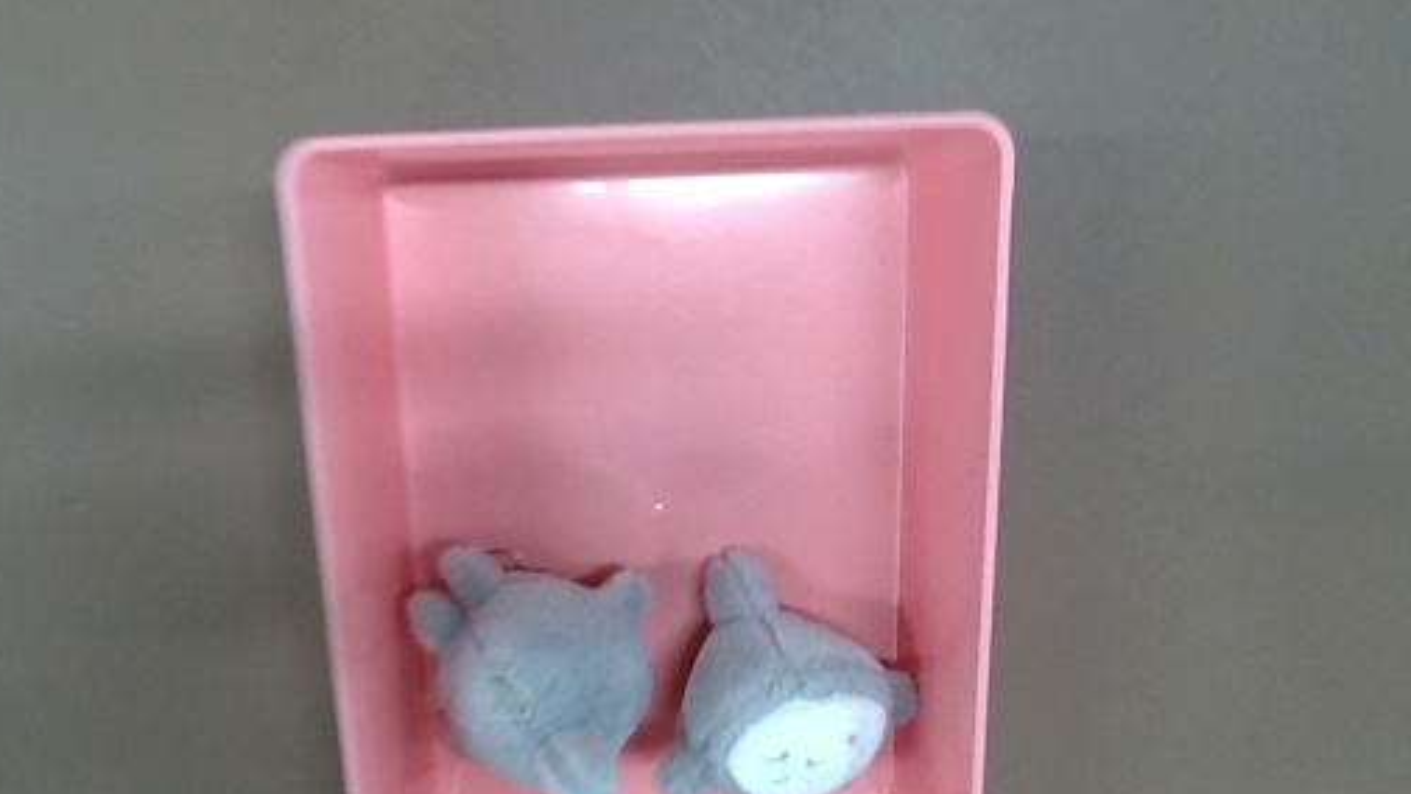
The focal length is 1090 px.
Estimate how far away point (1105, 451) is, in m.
0.475
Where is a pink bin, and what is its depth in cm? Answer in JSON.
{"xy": [649, 348], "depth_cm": 46.6}
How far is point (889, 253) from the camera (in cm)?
45.4
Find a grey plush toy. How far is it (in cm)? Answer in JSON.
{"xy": [546, 675], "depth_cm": 43.3}
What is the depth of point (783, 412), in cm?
47.2
